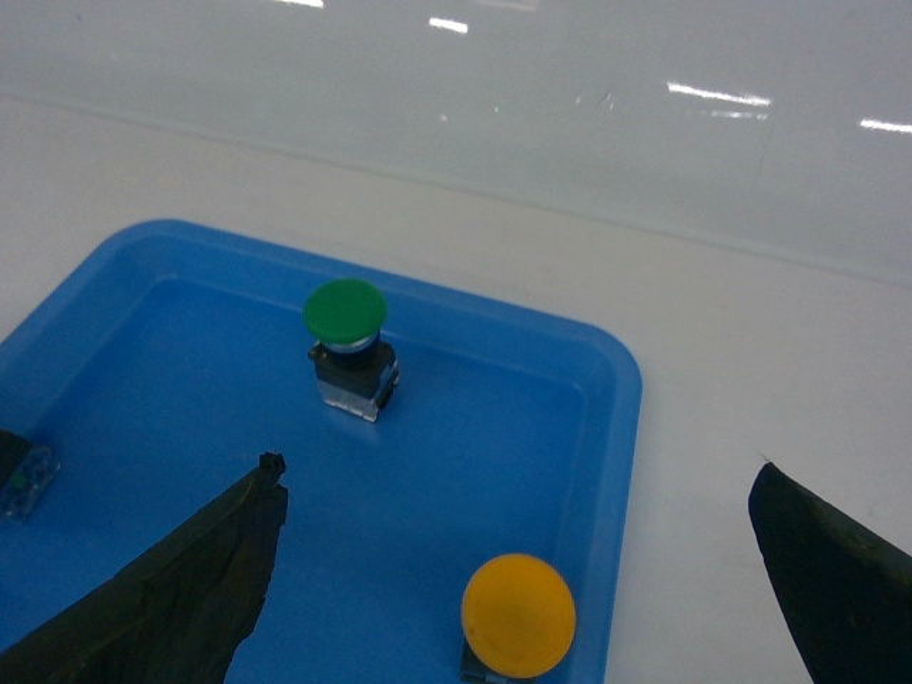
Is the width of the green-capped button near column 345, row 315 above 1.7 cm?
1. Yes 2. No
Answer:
1. Yes
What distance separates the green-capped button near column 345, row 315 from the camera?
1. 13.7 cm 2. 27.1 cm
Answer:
2. 27.1 cm
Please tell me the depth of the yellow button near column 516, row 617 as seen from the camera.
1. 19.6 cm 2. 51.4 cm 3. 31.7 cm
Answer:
1. 19.6 cm
